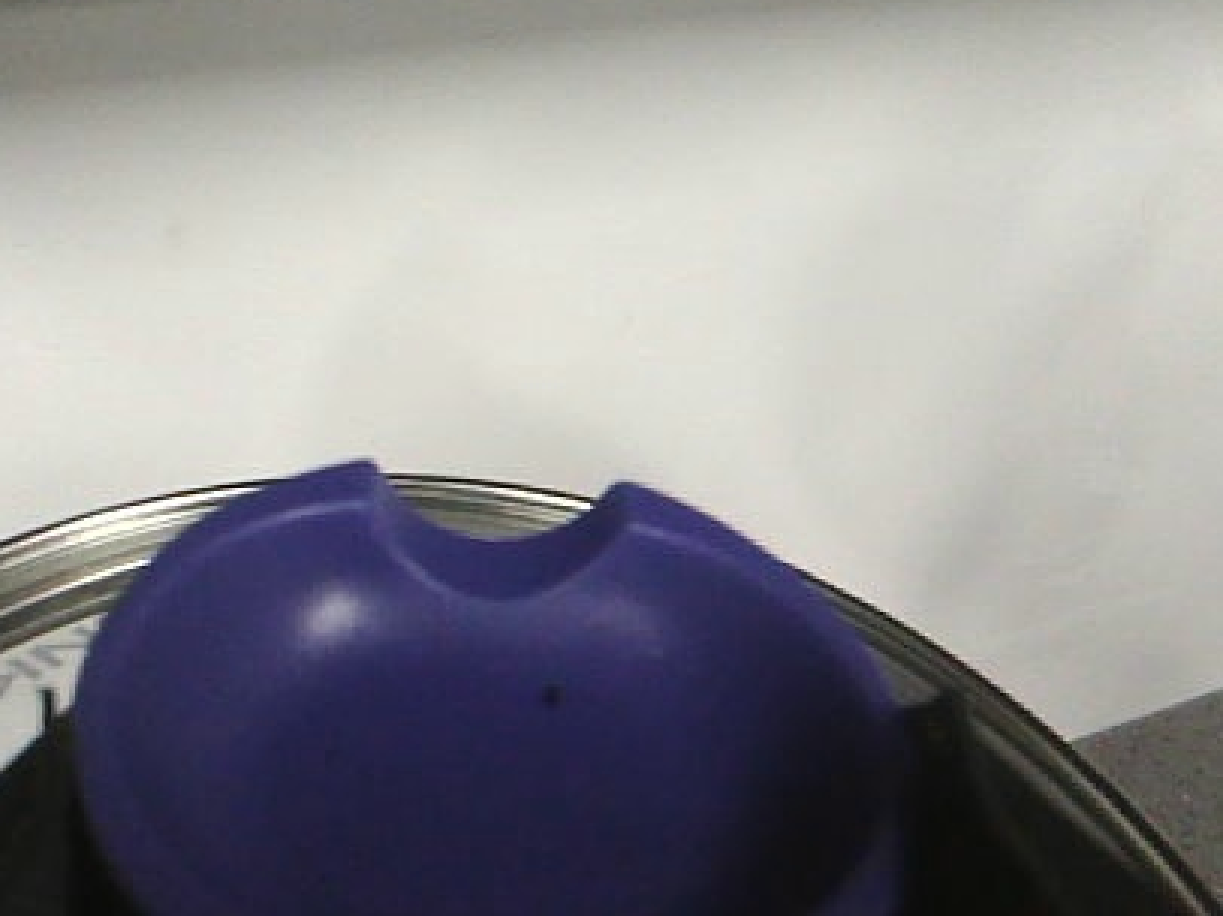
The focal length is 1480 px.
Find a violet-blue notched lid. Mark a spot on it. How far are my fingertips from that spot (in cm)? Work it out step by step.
Where the fingertips would meet: pixel (514, 799), depth ≈ 11.6 cm
Violet-blue notched lid: pixel (522, 821), depth ≈ 11.1 cm
Forward = object depth − fingertip depth = 11.1 − 11.6 = -0.5 cm
Right of the fingertips ≈ 0.1 cm
Down from the fingertips ≈ 0.0 cm
Total distance = √(forward² + right² + down²) = √((-0.5)² + 0.1² + 0.0²) = 0.5 cm
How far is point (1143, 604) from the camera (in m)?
0.477
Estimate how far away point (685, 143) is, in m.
0.330
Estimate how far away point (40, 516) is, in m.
0.300
